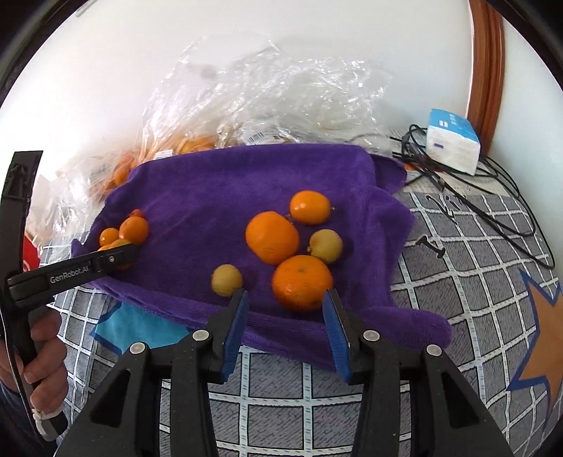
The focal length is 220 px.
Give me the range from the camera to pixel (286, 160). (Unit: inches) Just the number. 9.7
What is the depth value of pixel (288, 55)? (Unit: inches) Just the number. 10.2
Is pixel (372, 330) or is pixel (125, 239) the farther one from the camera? pixel (125, 239)
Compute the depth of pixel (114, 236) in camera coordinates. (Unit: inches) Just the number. 8.0
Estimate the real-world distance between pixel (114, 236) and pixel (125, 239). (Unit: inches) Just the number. 1.1
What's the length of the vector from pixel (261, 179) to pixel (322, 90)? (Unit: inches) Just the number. 6.5
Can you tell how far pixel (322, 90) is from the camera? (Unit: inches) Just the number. 10.1
